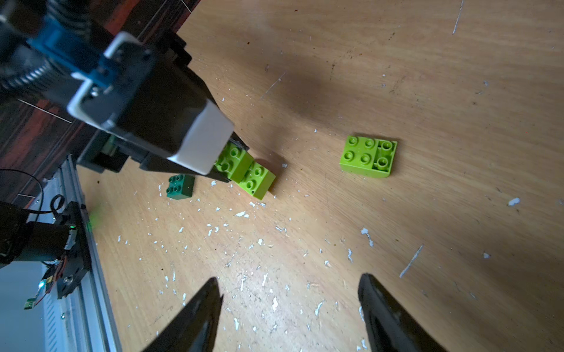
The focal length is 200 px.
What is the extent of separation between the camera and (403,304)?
15.9 cm

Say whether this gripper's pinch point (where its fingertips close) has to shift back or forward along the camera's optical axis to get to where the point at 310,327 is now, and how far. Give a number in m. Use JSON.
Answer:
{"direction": "forward", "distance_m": 0.086}

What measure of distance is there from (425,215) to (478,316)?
0.07 metres

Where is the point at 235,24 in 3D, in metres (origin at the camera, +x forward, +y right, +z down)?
(0.435, -0.111, -0.309)

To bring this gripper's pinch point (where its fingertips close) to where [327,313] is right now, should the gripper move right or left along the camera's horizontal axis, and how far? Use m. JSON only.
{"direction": "right", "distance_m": 0.037}

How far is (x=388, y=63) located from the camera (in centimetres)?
24.2

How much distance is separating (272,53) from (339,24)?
0.12m

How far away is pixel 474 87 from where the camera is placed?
19.3 centimetres

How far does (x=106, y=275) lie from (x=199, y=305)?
15.07 inches

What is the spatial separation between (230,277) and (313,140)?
0.606 feet

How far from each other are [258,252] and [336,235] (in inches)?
3.58

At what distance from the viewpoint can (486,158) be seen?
17.0 cm

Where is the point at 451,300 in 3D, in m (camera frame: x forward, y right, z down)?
(0.148, 0.125, 0.089)

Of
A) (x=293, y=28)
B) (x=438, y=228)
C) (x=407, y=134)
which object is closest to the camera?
(x=438, y=228)

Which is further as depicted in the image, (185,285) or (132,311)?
(132,311)

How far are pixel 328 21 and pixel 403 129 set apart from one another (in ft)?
0.72

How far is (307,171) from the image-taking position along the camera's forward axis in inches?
9.33

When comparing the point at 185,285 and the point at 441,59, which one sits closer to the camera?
the point at 441,59

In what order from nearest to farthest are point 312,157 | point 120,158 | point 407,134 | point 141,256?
point 120,158 < point 407,134 < point 312,157 < point 141,256

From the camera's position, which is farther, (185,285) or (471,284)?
(185,285)

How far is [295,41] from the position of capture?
33.0 centimetres

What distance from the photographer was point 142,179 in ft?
1.25

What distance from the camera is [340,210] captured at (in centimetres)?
20.6

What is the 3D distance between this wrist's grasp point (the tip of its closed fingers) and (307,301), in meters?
0.12

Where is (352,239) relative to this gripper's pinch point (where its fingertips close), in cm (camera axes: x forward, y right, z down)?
(9.7, 6.4, 0.8)

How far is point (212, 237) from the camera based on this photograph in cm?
26.3

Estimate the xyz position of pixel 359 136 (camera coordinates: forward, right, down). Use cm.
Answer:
(22.5, 8.5, -4.0)
